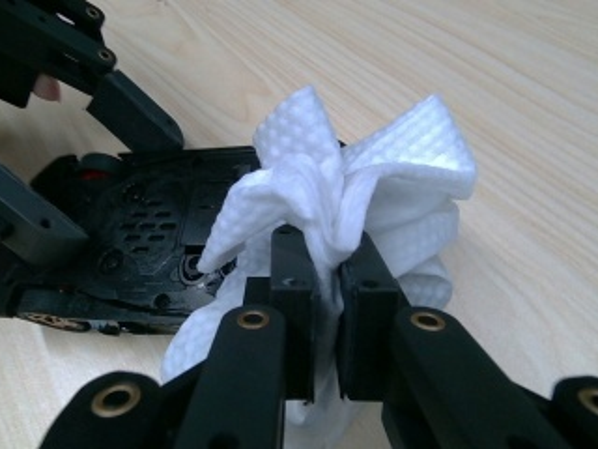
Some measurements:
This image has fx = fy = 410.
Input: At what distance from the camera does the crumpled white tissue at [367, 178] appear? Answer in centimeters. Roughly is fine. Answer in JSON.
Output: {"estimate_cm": 9}
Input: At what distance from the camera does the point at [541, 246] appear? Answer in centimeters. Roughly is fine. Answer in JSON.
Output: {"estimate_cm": 16}
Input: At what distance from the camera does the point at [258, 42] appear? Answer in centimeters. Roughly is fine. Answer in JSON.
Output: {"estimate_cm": 25}
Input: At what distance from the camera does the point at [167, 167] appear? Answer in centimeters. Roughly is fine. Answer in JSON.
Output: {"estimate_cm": 15}
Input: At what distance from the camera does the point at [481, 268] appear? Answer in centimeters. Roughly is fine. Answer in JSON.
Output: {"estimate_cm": 16}
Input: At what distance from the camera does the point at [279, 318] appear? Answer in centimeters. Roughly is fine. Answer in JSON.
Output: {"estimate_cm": 7}
